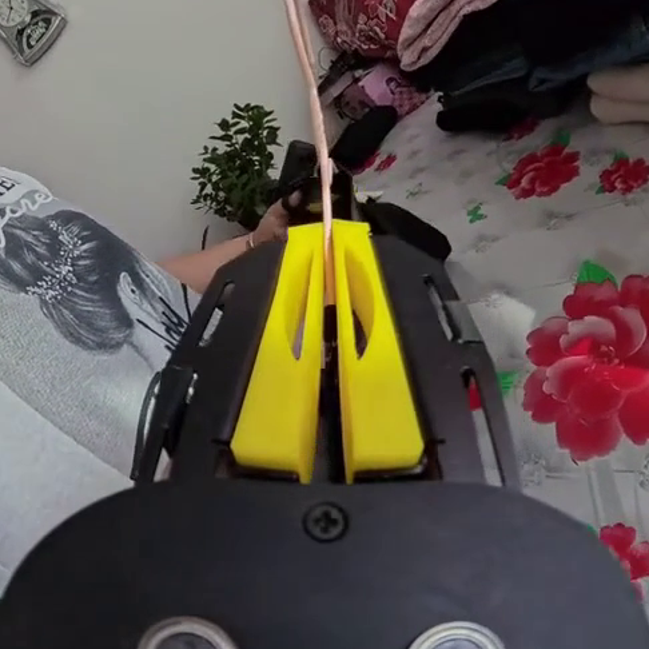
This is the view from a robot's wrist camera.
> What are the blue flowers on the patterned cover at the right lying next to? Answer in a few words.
The flowers are red, not blue.
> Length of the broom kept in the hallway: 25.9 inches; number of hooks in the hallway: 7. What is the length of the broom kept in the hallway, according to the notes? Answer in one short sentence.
The broom kept in the hallway is 25.9 inches long.
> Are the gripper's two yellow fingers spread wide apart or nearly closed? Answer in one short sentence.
The yellow fingers are nearly closed, with only a narrow gap between them.
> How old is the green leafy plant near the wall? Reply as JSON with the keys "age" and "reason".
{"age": null, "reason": "The plant's age can't be told from a photo."}
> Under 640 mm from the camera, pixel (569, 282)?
yes
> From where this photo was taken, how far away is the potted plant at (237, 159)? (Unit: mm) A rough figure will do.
roughly 1231 mm
